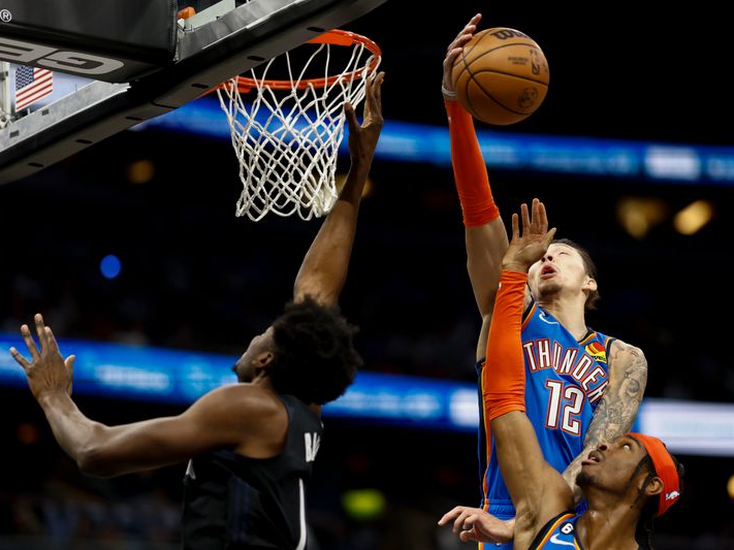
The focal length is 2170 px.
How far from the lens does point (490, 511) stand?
736 centimetres

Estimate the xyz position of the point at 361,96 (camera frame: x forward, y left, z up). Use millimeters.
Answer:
(8406, 20, 692)

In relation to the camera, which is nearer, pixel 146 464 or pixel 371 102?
pixel 146 464

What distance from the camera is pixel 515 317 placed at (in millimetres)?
7107

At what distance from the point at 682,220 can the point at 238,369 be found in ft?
90.9

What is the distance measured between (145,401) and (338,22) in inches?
809

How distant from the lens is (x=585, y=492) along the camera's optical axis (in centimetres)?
679

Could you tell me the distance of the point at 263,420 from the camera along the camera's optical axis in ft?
17.9

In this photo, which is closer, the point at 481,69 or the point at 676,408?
the point at 481,69

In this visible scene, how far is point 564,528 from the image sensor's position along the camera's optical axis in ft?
21.8

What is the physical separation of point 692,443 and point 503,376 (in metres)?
19.4

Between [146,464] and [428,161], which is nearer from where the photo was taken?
[146,464]

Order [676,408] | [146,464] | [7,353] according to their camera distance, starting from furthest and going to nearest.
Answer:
[676,408] > [7,353] > [146,464]

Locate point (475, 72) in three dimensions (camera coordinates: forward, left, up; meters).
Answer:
(7.10, -0.35, 0.66)

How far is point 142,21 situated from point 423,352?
20.5m

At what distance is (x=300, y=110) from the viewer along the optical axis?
8.21 m

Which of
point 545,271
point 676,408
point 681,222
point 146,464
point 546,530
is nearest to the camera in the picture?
point 146,464

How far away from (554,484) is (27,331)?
178cm

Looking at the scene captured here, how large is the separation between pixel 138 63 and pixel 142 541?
42.3 ft

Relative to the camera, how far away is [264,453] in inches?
216

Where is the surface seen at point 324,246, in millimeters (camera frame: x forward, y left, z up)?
(7001, 136, 93)

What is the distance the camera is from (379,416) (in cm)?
2525

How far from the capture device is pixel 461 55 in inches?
286
